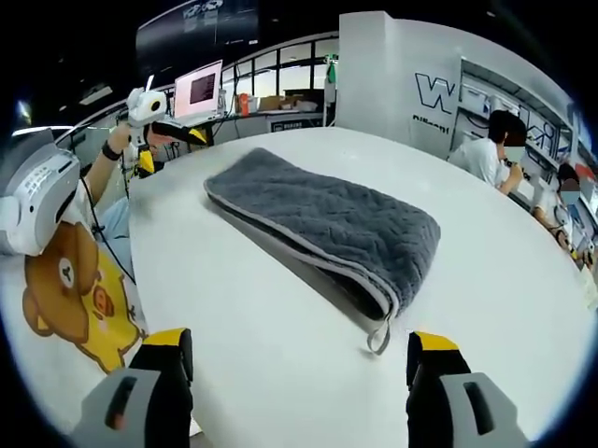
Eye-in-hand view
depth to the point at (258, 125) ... 190 cm.
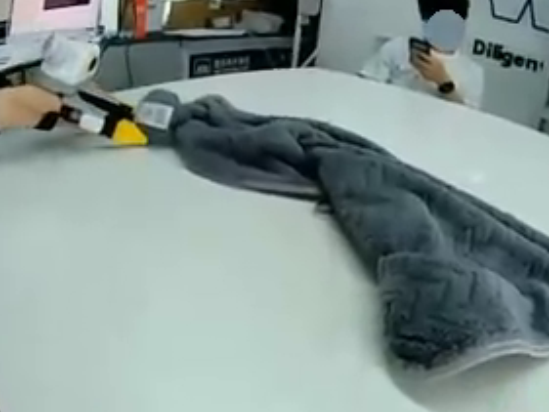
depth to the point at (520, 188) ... 54 cm.
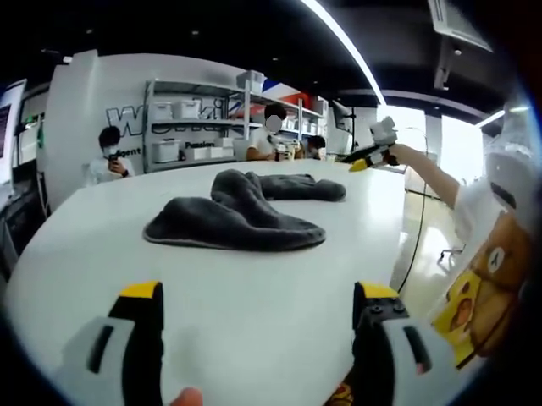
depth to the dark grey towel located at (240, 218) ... 26 cm.
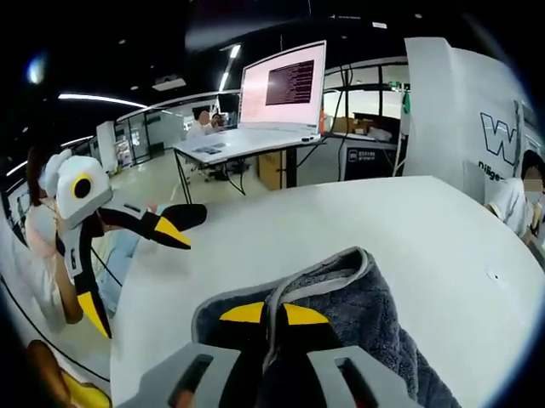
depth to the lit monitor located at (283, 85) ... 36 cm.
